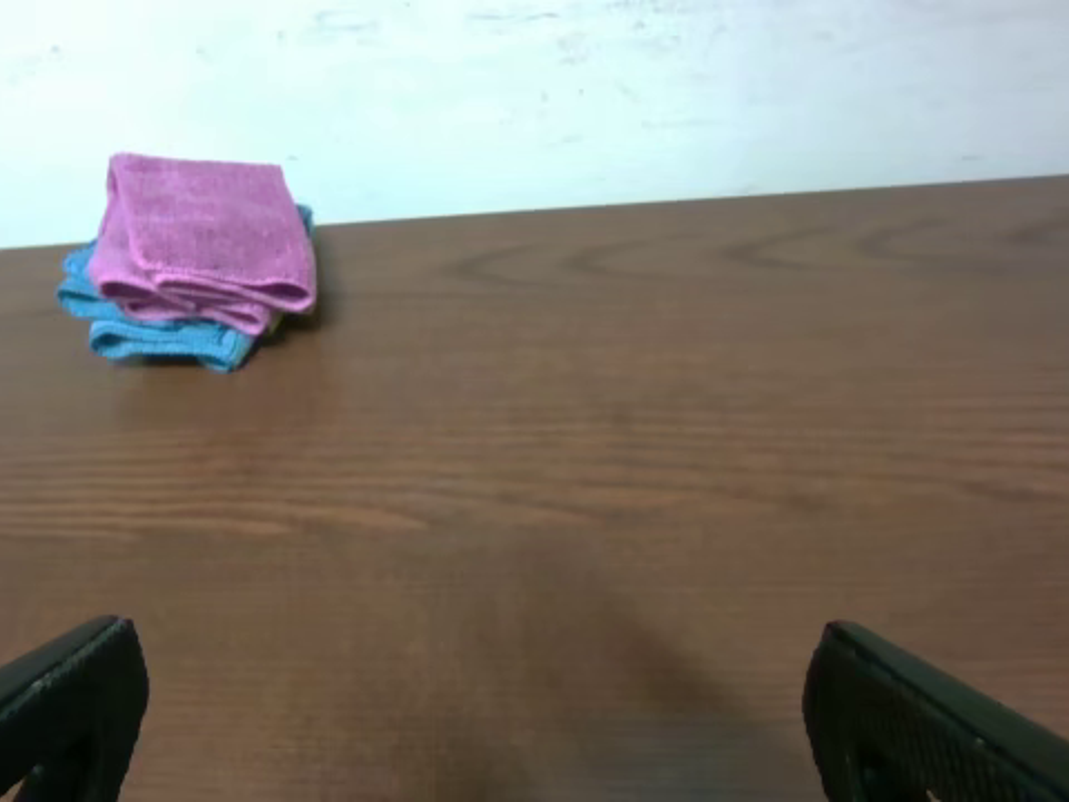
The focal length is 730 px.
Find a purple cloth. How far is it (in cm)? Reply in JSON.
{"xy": [203, 255], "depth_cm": 41.8}
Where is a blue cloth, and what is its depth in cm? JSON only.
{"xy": [123, 337], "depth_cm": 43.5}
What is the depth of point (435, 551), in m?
0.319
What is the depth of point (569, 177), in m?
0.616
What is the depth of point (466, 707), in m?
0.258
